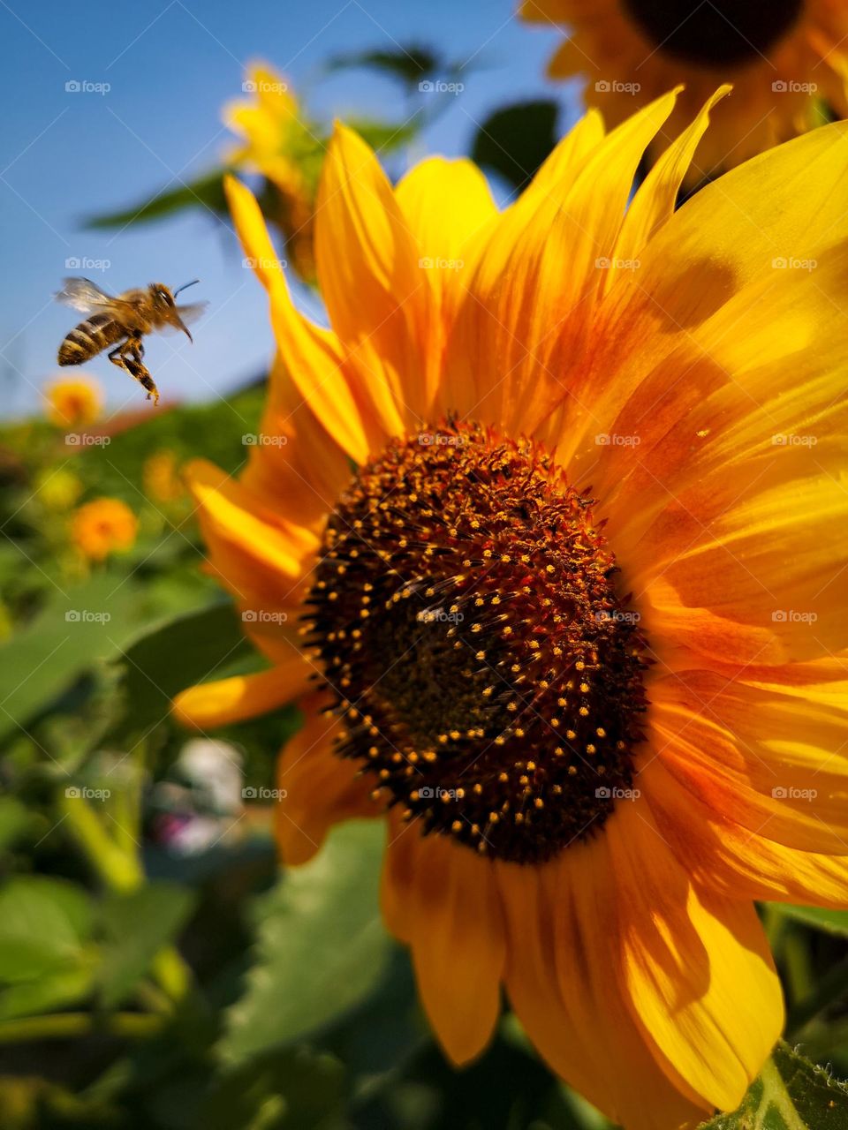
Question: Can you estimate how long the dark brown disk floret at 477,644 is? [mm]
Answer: 52 mm

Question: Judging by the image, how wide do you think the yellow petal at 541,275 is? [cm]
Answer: 1.4 cm

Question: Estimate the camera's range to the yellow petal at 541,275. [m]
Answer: 0.173 m

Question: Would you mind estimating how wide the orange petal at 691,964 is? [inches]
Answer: 0.6 in

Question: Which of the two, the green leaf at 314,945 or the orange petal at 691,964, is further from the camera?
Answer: the green leaf

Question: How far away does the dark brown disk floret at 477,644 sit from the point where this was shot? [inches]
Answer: 7.0 in

